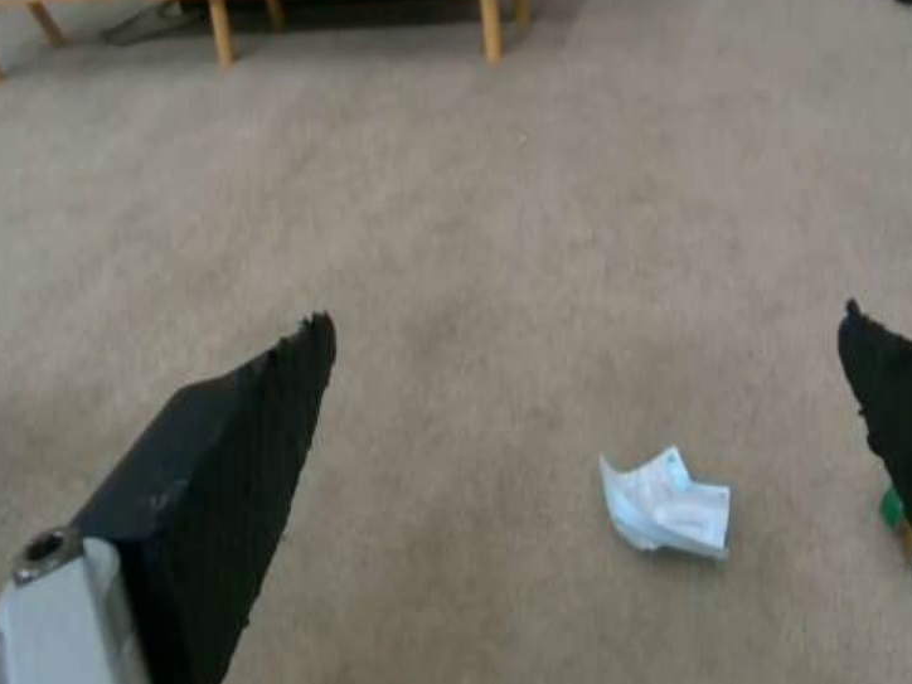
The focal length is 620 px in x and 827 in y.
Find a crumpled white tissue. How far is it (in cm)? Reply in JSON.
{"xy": [666, 504], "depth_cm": 55.8}
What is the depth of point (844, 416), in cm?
62.3
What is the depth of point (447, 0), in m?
1.576
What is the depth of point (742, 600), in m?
0.525
